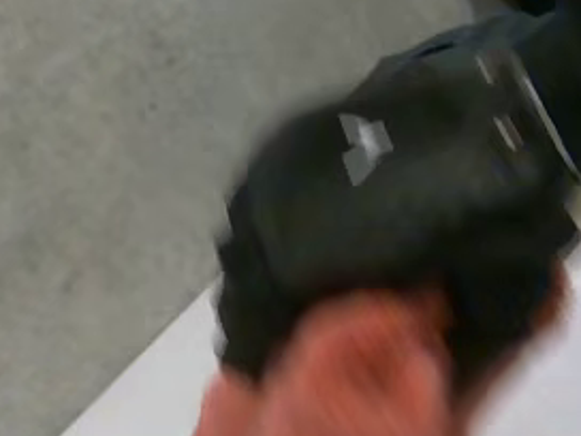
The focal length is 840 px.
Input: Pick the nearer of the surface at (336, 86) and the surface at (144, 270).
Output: The surface at (144, 270).
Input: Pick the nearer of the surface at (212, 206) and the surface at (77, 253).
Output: The surface at (77, 253).
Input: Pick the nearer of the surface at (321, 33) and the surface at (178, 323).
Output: The surface at (178, 323).
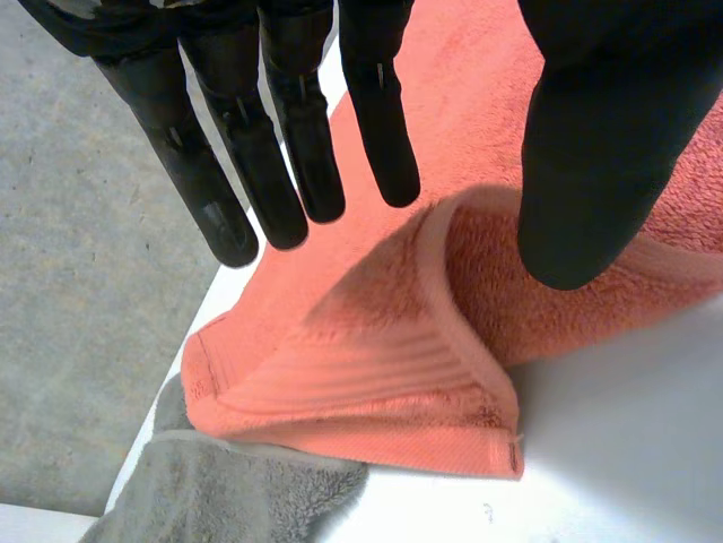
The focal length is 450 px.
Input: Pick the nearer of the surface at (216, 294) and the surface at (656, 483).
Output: The surface at (656, 483).
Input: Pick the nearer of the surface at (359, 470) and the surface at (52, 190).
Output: The surface at (359, 470).
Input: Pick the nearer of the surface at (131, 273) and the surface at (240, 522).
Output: The surface at (240, 522).
